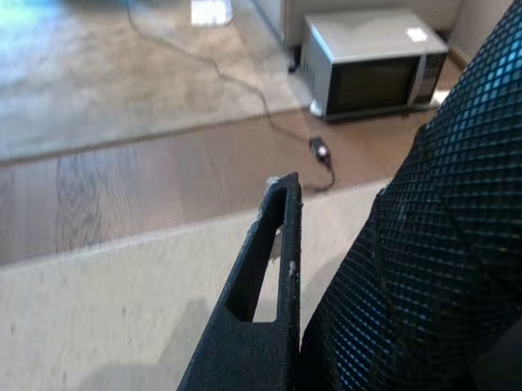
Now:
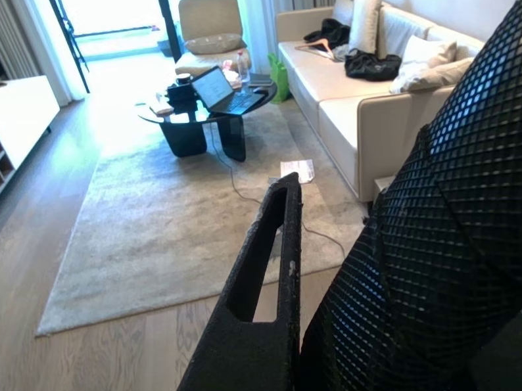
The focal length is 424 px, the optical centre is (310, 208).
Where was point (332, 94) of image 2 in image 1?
out of view
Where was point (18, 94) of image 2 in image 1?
out of view
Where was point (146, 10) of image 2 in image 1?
out of view
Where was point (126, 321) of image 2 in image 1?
out of view
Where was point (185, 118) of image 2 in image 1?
out of view
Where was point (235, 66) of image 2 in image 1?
out of view
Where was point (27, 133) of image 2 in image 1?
out of view
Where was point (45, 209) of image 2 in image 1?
out of view
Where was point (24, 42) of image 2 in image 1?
out of view
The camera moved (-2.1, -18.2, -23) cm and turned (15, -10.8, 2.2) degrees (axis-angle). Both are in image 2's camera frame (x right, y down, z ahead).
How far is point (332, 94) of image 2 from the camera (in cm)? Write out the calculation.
Same point in image 1: out of view, so can't triangulate
Depth ~ 265.8 cm
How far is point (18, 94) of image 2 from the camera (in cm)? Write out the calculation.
Same point in image 1: out of view, so can't triangulate
Depth ~ 321.6 cm
